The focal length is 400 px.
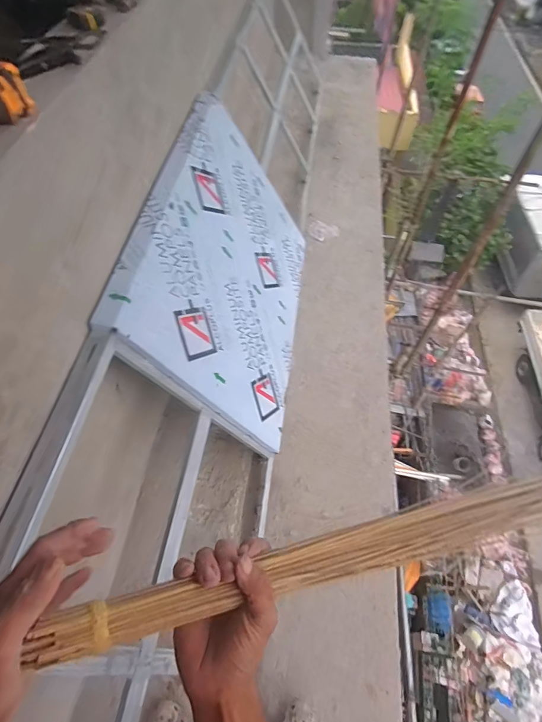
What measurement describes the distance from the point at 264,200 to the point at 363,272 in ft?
1.925

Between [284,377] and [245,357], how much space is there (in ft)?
0.897

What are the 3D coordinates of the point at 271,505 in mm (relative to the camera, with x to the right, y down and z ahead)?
(1, 501, 1383)

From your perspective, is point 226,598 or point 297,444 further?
point 297,444

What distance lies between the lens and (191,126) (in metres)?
1.352

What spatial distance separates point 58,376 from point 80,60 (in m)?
0.631

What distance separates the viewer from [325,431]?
1.499 m

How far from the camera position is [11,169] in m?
0.661

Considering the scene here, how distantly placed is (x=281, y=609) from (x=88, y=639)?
1.023m

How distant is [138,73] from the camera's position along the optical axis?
3.244ft

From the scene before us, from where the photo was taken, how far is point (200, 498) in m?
1.369

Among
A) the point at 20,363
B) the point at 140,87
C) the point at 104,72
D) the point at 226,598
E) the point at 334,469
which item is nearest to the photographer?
the point at 226,598

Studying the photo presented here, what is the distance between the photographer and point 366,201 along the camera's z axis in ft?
7.217

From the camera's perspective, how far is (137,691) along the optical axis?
813 mm

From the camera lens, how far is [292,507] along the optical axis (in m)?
1.391

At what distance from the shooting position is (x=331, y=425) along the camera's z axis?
1.506 metres

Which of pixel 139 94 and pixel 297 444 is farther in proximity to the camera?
pixel 297 444

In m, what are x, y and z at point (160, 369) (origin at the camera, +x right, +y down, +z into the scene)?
(-0.290, 0.021, 1.054)

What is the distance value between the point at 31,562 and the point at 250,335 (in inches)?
44.68

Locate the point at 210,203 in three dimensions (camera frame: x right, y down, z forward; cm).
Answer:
(-19.8, -51.8, 131.6)

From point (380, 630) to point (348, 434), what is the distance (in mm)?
613

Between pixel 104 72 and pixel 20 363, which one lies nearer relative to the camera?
pixel 20 363

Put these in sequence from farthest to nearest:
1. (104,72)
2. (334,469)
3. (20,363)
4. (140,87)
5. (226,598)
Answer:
(334,469)
(140,87)
(104,72)
(20,363)
(226,598)
